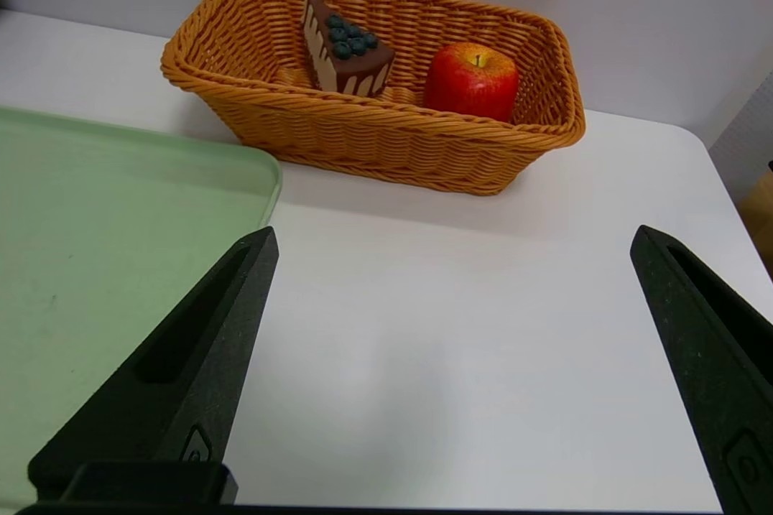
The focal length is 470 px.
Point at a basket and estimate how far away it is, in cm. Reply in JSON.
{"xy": [234, 59], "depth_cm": 38.7}
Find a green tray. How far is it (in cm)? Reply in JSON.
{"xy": [123, 207], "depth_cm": 33.1}
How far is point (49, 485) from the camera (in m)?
0.06
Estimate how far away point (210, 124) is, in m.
0.41
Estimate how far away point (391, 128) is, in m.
0.32
